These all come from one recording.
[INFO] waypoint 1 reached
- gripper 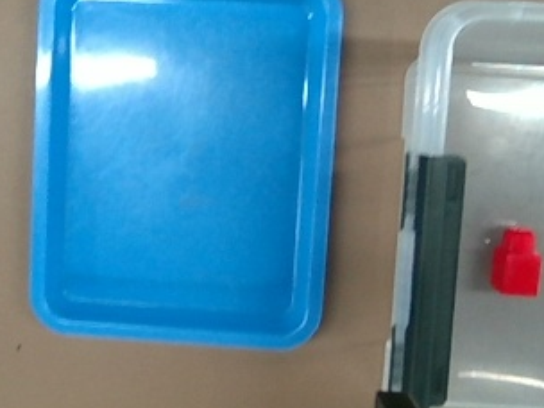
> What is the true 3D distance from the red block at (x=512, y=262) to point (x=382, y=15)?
246 mm.
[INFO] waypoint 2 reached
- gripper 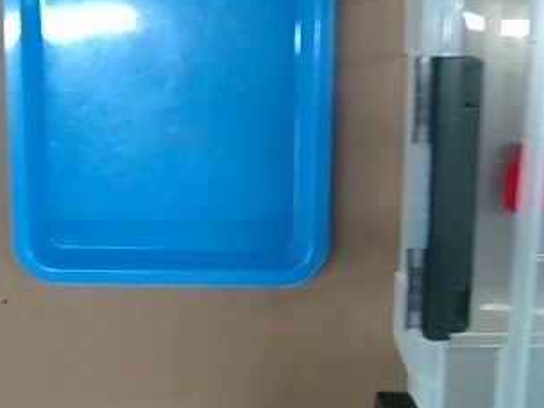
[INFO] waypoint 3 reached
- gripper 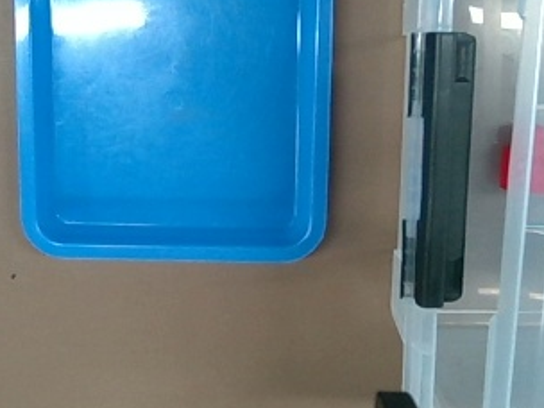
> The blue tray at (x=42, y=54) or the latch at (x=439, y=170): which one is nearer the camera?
The latch.
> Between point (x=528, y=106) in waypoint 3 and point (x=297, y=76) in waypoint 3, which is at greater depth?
Point (x=297, y=76) in waypoint 3.
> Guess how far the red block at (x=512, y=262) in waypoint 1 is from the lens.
625 mm.
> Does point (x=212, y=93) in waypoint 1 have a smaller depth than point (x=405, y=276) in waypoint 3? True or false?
False.
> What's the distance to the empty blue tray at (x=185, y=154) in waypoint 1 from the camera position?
634 mm.
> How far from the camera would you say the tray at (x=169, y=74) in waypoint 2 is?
579 mm.
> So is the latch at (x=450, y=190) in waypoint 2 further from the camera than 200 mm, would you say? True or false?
True.
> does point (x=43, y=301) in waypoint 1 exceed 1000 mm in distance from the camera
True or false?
False.
